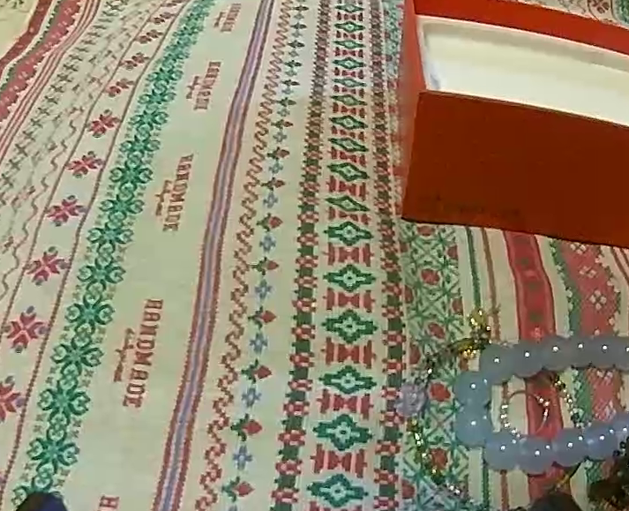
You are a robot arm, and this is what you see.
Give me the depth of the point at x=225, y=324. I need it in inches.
6.9 in.
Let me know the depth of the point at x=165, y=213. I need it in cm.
20.9 cm.
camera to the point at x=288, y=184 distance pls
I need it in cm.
20.9 cm.
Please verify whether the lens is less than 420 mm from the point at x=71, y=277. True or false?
True.
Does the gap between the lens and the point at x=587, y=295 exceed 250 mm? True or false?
False.
